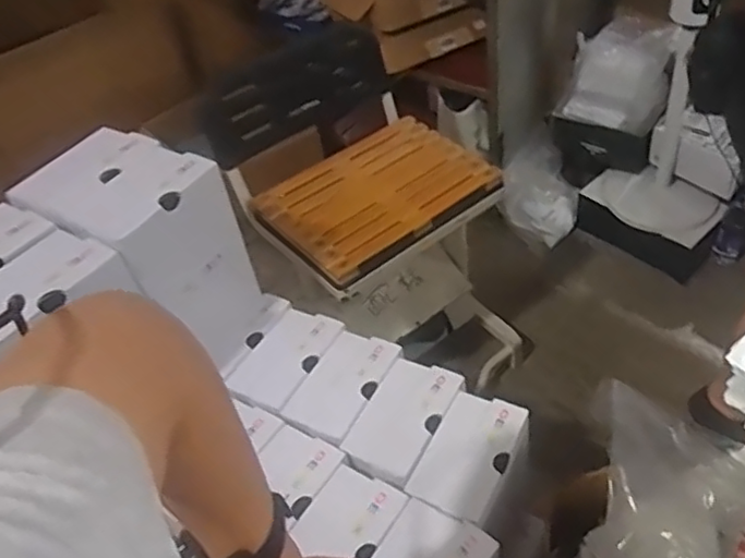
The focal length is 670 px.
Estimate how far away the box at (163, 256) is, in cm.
93.4
